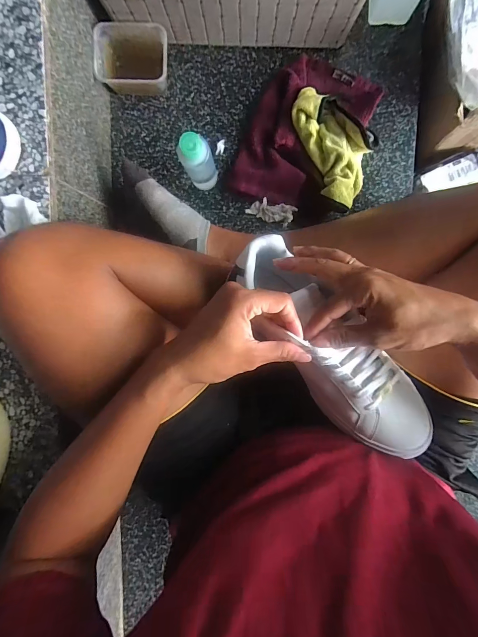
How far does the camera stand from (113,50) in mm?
510

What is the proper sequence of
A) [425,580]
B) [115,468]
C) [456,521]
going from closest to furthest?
[425,580]
[456,521]
[115,468]

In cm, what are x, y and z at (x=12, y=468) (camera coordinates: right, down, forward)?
(-29.5, 19.6, 43.1)

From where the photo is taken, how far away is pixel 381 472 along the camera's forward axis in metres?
0.318

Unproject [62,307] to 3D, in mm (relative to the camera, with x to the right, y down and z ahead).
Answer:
(-162, -10, 303)

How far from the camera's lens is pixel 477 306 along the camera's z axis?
11.73 inches

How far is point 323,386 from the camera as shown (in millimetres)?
361

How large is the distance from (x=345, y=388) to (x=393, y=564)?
0.479 feet

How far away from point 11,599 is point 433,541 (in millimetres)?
319

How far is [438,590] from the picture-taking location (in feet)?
0.697

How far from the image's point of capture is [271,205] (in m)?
0.544

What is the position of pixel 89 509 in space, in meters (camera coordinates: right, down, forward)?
(-0.137, 0.174, 0.302)

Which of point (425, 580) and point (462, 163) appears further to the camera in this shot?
point (462, 163)

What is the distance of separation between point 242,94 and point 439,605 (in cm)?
64.8

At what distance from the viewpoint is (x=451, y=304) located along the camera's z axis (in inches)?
11.43

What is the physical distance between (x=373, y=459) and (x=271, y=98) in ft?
1.723

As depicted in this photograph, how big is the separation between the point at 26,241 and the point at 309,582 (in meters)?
0.359

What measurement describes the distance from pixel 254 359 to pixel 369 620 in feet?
0.623

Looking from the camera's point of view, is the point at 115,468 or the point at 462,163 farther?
the point at 462,163

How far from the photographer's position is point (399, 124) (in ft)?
1.774

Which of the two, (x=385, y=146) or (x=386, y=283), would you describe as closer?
(x=386, y=283)

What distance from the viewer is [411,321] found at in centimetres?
28.9

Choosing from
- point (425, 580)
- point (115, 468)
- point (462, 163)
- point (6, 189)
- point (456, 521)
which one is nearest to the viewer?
point (425, 580)
